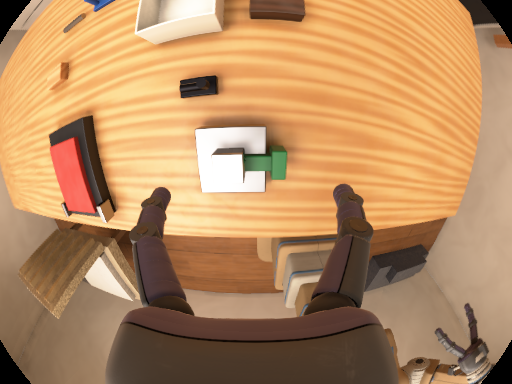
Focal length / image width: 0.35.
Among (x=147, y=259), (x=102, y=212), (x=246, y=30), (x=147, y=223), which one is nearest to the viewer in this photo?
(x=147, y=259)

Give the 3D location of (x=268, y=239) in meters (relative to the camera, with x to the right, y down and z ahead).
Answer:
(0.074, 0.281, 1.026)

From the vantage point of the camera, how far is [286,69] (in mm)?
194

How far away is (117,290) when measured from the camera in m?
0.85

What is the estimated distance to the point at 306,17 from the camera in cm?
15.4

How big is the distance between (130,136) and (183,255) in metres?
1.38

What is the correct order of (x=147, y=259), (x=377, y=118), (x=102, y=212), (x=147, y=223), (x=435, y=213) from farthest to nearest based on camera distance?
(x=435, y=213) > (x=102, y=212) > (x=377, y=118) > (x=147, y=223) > (x=147, y=259)

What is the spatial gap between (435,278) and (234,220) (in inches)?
113.12

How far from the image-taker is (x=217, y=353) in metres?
0.03

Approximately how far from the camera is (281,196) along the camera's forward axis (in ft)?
0.91

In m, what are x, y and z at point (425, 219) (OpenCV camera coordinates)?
(0.444, 0.072, 0.312)

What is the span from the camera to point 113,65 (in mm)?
170

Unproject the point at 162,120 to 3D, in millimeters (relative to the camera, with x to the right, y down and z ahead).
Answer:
(-136, -104, 221)

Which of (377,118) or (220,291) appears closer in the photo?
(377,118)

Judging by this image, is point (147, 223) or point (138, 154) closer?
point (147, 223)

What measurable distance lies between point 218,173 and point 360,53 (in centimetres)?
26.9

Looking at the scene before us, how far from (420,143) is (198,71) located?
0.40 metres

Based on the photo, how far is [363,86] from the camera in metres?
0.20

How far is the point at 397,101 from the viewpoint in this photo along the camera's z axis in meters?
0.20

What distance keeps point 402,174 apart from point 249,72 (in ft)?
1.05

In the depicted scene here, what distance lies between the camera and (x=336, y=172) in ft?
0.85

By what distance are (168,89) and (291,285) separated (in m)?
0.69

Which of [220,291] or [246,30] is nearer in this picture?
[246,30]
